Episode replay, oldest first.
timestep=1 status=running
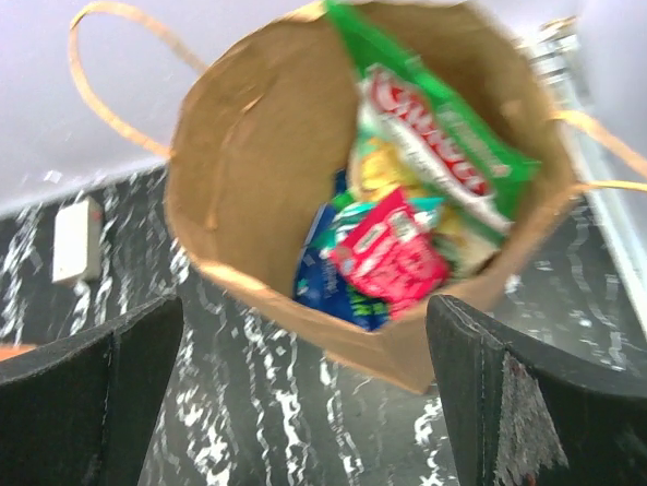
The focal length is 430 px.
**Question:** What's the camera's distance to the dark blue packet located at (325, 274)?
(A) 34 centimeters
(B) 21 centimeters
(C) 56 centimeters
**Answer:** A

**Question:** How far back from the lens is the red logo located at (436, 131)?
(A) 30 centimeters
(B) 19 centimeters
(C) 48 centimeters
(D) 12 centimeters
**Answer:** A

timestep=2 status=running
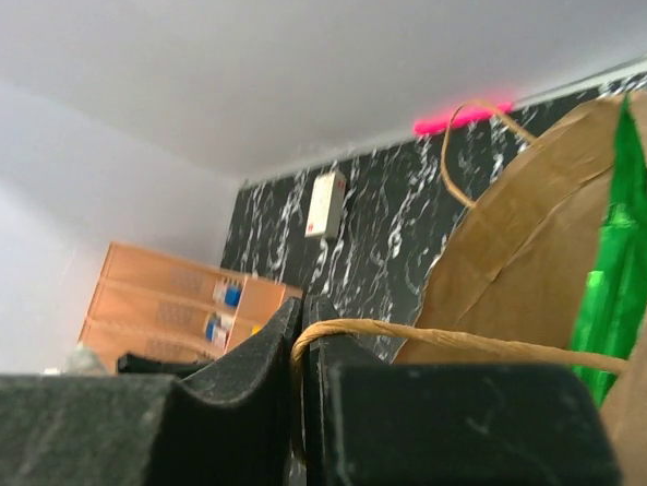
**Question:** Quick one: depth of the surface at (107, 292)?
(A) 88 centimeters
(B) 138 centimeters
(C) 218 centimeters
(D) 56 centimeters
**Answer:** A

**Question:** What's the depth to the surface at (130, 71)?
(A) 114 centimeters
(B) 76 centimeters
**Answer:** B

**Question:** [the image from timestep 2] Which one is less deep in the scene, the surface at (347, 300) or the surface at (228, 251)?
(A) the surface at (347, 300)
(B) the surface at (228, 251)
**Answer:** A

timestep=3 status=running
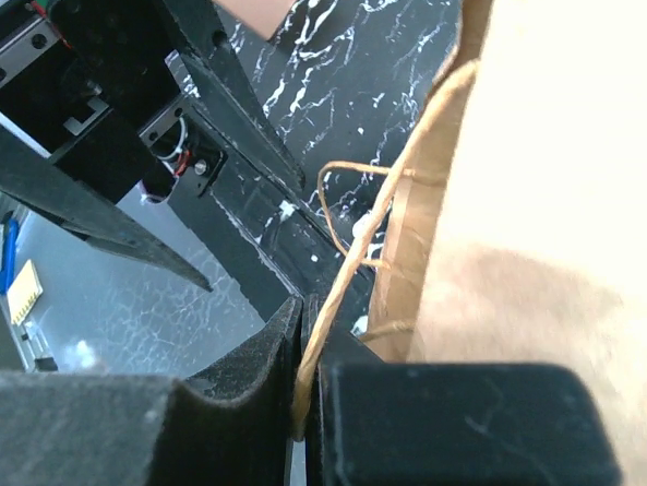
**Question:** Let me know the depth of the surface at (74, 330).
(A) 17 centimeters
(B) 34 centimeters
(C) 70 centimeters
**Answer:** C

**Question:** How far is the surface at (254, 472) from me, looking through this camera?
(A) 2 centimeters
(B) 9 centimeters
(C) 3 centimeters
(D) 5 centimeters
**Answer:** D

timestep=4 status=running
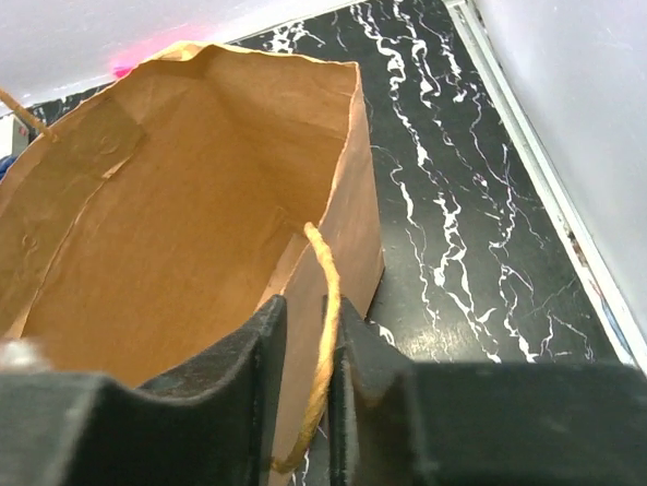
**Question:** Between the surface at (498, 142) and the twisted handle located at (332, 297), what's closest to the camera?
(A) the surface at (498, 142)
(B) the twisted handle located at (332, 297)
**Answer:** B

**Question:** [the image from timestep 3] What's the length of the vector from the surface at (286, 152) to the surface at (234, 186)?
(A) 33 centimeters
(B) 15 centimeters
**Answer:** A

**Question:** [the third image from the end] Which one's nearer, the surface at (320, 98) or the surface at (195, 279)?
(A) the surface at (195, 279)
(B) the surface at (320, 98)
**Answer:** B

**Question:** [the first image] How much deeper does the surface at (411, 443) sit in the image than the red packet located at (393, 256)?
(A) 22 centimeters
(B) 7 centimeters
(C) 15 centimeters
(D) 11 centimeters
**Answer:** D

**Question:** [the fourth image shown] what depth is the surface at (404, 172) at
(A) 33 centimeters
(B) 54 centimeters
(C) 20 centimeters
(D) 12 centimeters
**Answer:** B

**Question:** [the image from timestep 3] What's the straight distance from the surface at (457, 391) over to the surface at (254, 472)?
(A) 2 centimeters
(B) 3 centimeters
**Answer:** B

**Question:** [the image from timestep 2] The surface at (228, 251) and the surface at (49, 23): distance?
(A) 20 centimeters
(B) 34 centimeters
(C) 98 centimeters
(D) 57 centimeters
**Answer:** D

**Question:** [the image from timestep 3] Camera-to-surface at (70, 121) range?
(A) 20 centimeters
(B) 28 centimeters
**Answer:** A

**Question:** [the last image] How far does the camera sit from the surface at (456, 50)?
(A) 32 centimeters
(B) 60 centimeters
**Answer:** B

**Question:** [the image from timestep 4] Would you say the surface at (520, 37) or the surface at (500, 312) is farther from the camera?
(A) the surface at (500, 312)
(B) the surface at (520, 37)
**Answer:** B

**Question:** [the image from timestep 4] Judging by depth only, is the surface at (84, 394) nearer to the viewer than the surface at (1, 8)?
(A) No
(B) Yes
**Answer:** B

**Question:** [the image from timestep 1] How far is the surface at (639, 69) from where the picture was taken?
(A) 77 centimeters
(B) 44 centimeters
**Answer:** B

